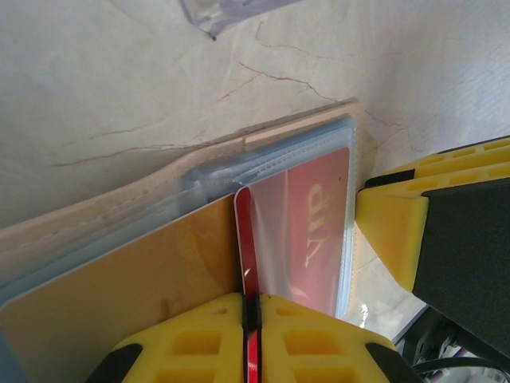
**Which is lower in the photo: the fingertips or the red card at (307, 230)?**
The fingertips

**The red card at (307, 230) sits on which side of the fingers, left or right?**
Right

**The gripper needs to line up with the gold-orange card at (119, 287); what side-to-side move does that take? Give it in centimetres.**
3.1 centimetres left

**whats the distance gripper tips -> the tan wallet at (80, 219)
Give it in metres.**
0.054 metres

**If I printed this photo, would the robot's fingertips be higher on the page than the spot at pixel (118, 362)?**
Yes

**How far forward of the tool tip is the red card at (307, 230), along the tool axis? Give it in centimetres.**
2.5 centimetres

